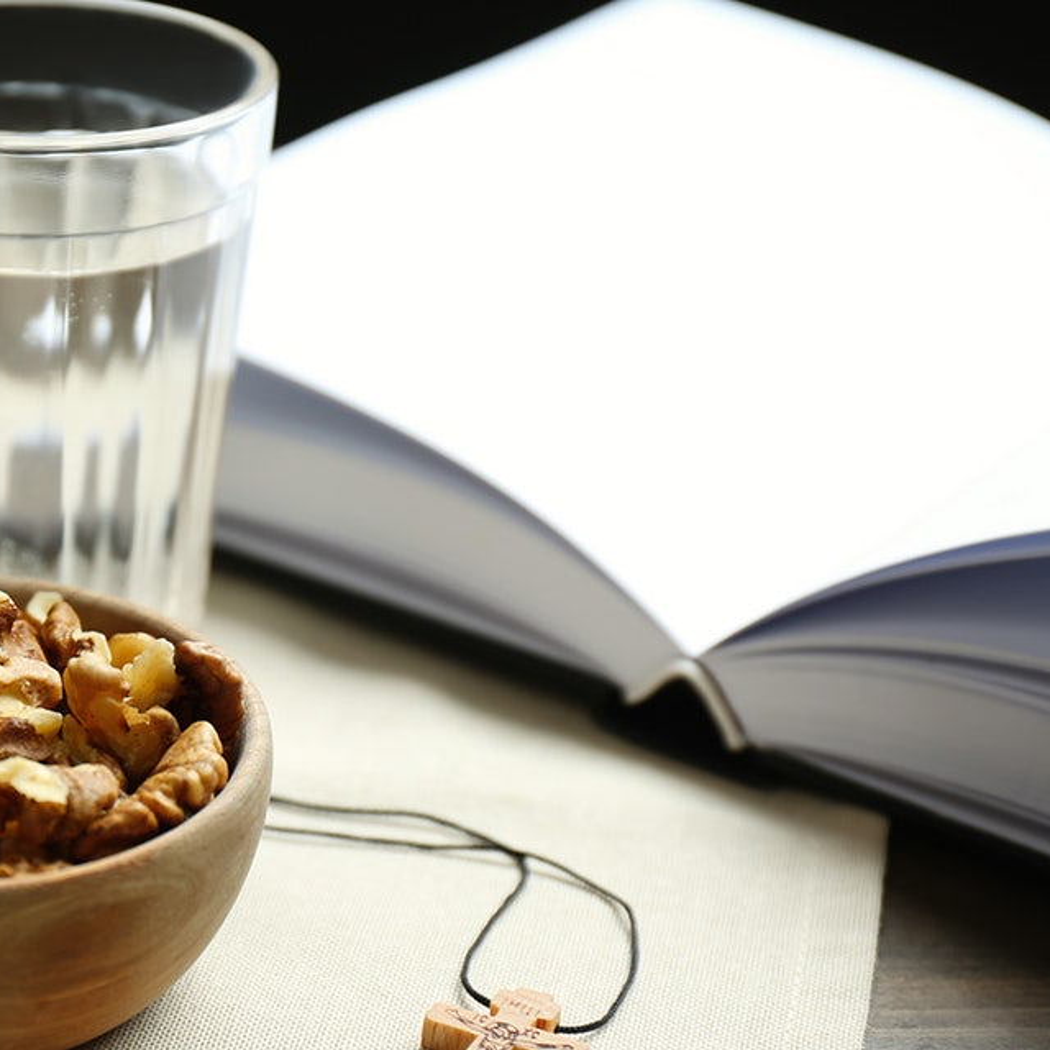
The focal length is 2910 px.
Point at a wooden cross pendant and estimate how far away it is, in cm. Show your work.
Location: (497, 1047)
Opposite edges: (422, 1049), (588, 1045)
Size in pixels = √((588 - 422)² + (1049 - 1045)²) = 166 px
Physical size ≈ 2.5 cm
Depth = focal length · physical size / size in pixels = 2910 · 2.5 / 166 = 43.8 cm
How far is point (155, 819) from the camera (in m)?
0.411
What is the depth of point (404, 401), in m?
0.542
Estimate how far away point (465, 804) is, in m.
0.507
